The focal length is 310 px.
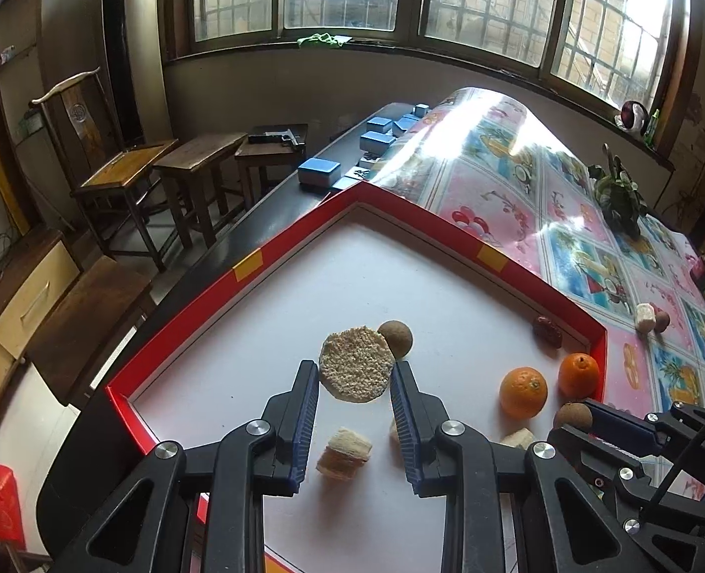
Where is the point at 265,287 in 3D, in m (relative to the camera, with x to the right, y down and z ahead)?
(-0.062, 0.000, 0.214)

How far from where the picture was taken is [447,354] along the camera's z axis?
19.5 cm

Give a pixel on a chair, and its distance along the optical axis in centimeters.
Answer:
(122, 167), 98.1 centimeters

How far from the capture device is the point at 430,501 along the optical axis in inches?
5.28

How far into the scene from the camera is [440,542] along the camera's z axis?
11.8 centimetres

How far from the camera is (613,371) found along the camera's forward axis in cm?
20.0

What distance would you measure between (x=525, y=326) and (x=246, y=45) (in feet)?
5.351

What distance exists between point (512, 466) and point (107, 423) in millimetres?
220

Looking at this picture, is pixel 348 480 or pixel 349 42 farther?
pixel 349 42

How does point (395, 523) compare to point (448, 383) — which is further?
point (448, 383)

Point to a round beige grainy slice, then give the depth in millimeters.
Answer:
(355,369), 113 millimeters

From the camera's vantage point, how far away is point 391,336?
0.576 feet

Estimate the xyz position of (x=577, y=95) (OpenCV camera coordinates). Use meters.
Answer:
(0.970, -0.844, 0.871)

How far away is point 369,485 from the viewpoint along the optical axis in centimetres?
13.9

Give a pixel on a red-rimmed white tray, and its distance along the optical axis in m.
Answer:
(456, 305), 0.223 m

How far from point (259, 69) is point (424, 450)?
5.280 ft

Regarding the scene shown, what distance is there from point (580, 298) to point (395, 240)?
0.207 metres

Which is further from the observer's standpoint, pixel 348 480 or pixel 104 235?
pixel 104 235

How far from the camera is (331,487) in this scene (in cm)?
13.6

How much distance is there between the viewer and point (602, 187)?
0.394 m
